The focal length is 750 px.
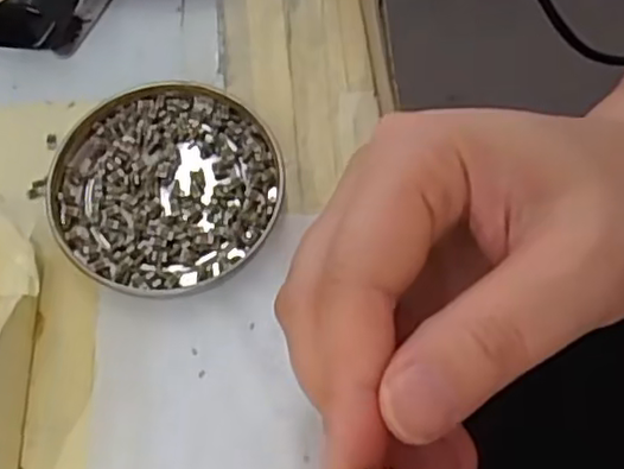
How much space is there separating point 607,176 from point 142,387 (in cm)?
14.6

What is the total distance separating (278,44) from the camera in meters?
0.287

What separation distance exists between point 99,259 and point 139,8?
10.8cm

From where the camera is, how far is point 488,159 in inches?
7.12

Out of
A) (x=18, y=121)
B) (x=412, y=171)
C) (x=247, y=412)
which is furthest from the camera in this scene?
(x=18, y=121)

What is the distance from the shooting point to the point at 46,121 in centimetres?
27.1

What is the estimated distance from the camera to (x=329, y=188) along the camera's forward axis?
0.264 meters

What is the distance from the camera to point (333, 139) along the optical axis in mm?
273

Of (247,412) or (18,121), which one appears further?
(18,121)

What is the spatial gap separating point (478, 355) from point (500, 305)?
0.038ft

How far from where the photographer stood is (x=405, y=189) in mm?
174

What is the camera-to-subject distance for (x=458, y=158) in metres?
0.180

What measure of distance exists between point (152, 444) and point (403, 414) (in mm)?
102

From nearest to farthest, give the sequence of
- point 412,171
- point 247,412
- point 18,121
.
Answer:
point 412,171 < point 247,412 < point 18,121

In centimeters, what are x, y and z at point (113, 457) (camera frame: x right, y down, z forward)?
(-5.9, 6.4, 22.9)

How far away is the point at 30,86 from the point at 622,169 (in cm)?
20.9

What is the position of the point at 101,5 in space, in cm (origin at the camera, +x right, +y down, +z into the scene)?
(-8.6, -9.3, 29.0)

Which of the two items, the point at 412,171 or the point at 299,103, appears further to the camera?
the point at 299,103

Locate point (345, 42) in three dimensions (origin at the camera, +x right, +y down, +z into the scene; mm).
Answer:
(13, -75, 287)

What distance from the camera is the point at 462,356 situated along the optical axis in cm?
16.2

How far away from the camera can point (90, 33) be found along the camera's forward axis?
0.287 m
